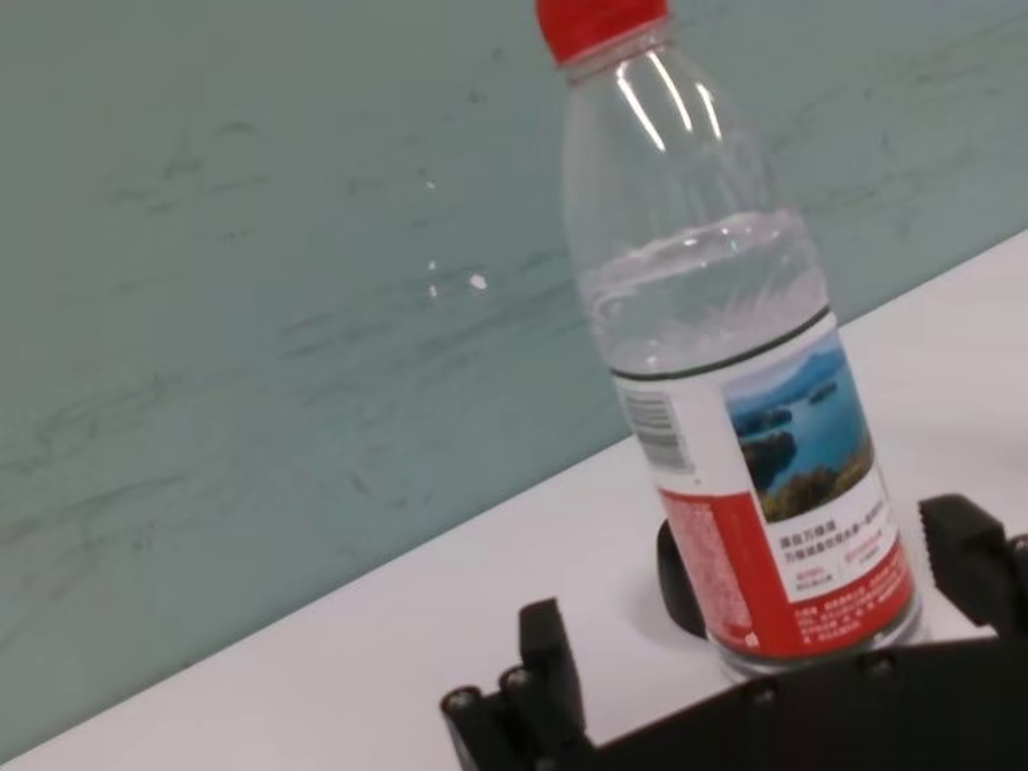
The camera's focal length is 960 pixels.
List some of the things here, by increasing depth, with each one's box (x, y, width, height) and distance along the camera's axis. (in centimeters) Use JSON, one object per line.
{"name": "clear plastic water bottle", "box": [536, 0, 384, 675], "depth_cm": 23.9}
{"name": "black plastic object", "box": [657, 520, 48, 118], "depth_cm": 36.4}

